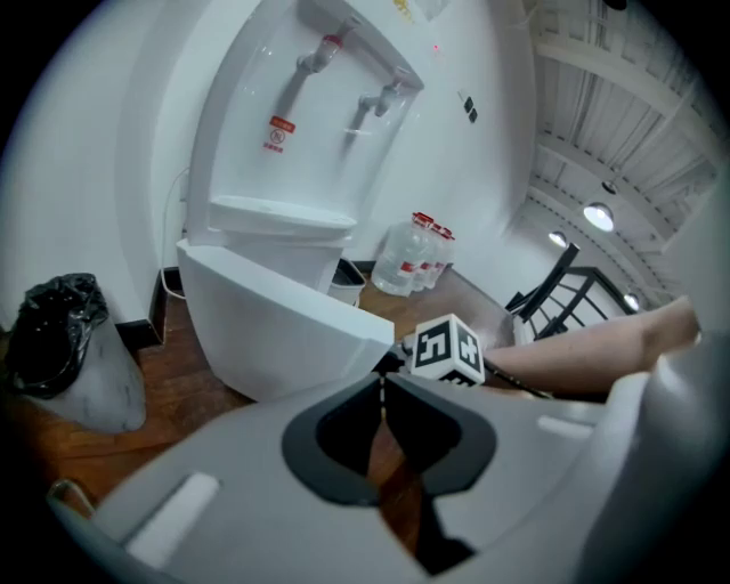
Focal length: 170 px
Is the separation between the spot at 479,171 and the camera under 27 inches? No.
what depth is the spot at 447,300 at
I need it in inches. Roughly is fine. Roughly 57 inches.
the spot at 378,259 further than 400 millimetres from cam Yes.
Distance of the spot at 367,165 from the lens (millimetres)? Roughly 265 millimetres.
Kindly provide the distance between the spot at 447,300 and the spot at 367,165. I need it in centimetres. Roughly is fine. Roughly 139 centimetres.
